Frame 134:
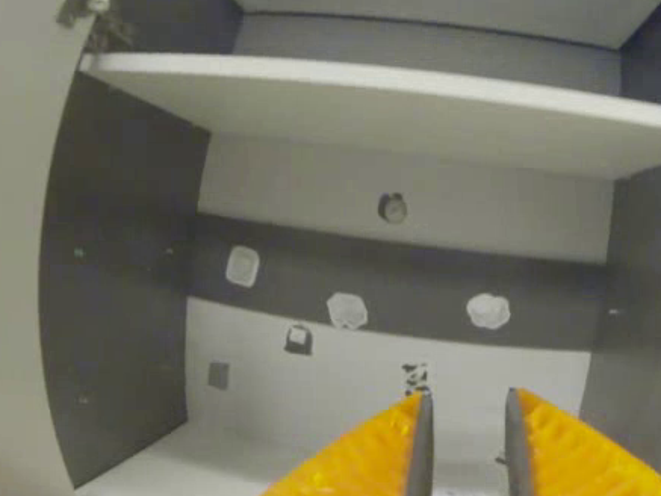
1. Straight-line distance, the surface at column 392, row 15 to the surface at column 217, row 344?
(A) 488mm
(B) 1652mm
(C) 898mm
(A)
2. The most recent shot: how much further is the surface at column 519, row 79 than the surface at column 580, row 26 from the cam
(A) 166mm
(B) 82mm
(B)
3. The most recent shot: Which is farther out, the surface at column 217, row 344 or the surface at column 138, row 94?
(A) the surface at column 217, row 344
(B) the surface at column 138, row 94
(A)
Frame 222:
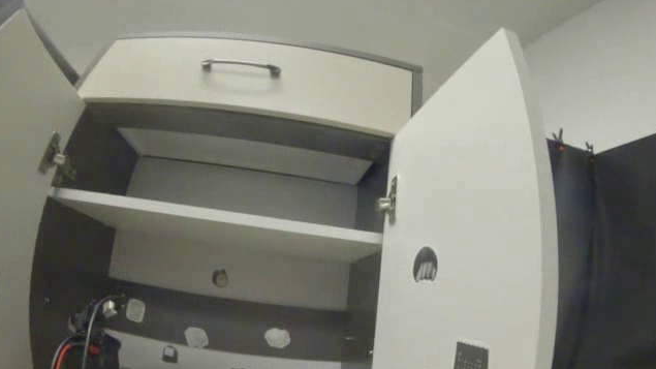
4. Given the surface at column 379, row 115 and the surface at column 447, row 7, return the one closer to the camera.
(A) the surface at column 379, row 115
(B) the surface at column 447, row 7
(A)
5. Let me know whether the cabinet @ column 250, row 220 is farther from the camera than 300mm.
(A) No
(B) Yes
(B)
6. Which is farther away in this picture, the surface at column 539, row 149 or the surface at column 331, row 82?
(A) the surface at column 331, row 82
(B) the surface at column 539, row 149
(A)
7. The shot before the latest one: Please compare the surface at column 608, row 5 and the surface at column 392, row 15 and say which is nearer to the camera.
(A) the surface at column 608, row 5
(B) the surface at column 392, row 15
(A)
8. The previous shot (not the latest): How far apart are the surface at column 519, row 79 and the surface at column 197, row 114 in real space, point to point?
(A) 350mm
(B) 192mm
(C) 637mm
(A)
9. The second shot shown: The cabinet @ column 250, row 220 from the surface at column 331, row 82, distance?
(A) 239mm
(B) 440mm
(A)
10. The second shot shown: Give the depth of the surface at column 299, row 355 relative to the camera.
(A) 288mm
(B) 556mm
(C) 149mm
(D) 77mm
(B)
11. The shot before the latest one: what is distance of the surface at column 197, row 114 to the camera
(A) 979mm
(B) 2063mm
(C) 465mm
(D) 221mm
(C)
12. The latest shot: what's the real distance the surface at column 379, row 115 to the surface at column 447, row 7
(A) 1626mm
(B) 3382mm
(A)
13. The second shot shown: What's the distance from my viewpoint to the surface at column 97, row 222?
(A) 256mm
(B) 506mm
(B)
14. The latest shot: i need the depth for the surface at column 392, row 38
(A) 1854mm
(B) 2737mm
(A)
